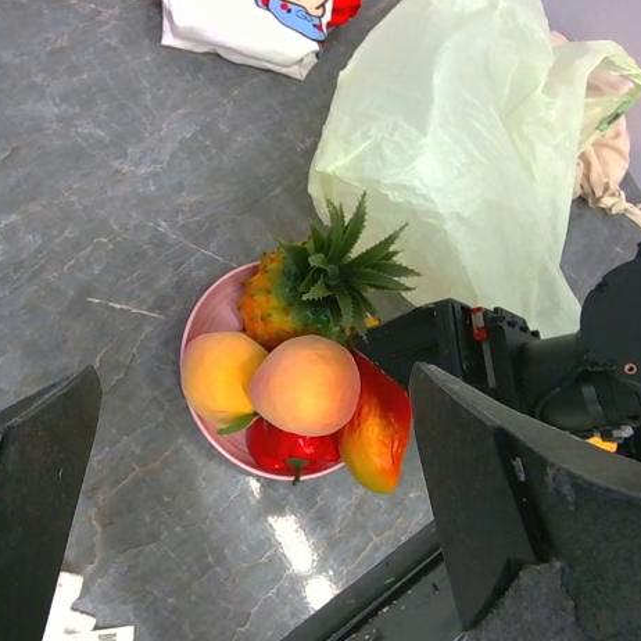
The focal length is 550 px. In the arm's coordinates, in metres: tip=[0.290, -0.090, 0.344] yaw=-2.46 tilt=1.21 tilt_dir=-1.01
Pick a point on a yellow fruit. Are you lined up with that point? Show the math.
Yellow fruit: at (221, 360)
Spot straight below the gripper: (140, 450)
Offset right in the image: about 0.049 m
Offset up in the image: about 0.064 m
Image right, in the arm's axes = (cos(yaw), sin(yaw)) = (cos(-2.46), sin(-2.46)) = (-0.777, -0.630)
Image up, in the arm's axes = (-sin(yaw), cos(yaw)) = (0.630, -0.777)
Move = offset right * image right + offset up * image up = 0.049 * (-0.777, -0.630) + 0.064 * (0.630, -0.777) = (0.002, -0.081) m
New position = tip + move = (0.290, -0.090) + (0.002, -0.081) = (0.292, -0.171) m
Distance to move = sqrt(0.002^2 + (-0.081)^2) = 0.081 m
Lined up (within 0.02 m)? 0.081 >= 0.02, so no
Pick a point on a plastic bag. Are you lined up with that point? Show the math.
Plastic bag: at (462, 121)
Spot straight below the gripper: (140, 450)
Offset right in the image: about 0.231 m
Offset up in the image: about 0.258 m
Image right, in the arm's axes = (cos(yaw), sin(yaw)) = (cos(-2.46), sin(-2.46)) = (-0.777, -0.630)
Image up, in the arm's axes = (-sin(yaw), cos(yaw)) = (0.630, -0.777)
Move = offset right * image right + offset up * image up = 0.231 * (-0.777, -0.630) + 0.258 * (0.630, -0.777) = (-0.017, -0.346) m
New position = tip + move = (0.290, -0.090) + (-0.017, -0.346) = (0.273, -0.436) m
Distance to move = sqrt((-0.017)^2 + (-0.346)^2) = 0.346 m
Lined up (within 0.02 m)? 0.346 >= 0.02, so no
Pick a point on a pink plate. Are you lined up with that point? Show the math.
Pink plate: at (215, 314)
Spot straight below the gripper: (140, 450)
Offset right in the image: about 0.059 m
Offset up in the image: about 0.122 m
Image right, in the arm's axes = (cos(yaw), sin(yaw)) = (cos(-2.46), sin(-2.46)) = (-0.777, -0.630)
Image up, in the arm's axes = (-sin(yaw), cos(yaw)) = (0.630, -0.777)
Move = offset right * image right + offset up * image up = 0.059 * (-0.777, -0.630) + 0.122 * (0.630, -0.777) = (0.031, -0.132) m
New position = tip + move = (0.290, -0.090) + (0.031, -0.132) = (0.321, -0.222) m
Distance to move = sqrt(0.031^2 + (-0.132)^2) = 0.136 m
Lined up (within 0.02 m)? 0.136 >= 0.02, so no
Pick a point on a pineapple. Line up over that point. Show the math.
Pineapple: at (308, 287)
Spot straight below the gripper: (140, 450)
Offset right in the image: about 0.106 m
Offset up in the image: about 0.113 m
Image right, in the arm's axes = (cos(yaw), sin(yaw)) = (cos(-2.46), sin(-2.46)) = (-0.777, -0.630)
Image up, in the arm's axes = (-sin(yaw), cos(yaw)) = (0.630, -0.777)
Move = offset right * image right + offset up * image up = 0.106 * (-0.777, -0.630) + 0.113 * (0.630, -0.777) = (-0.011, -0.155) m
New position = tip + move = (0.290, -0.090) + (-0.011, -0.155) = (0.279, -0.245) m
Distance to move = sqrt((-0.011)^2 + (-0.155)^2) = 0.155 m
Already lined up (within 0.02 m)? 0.155 >= 0.02, so no
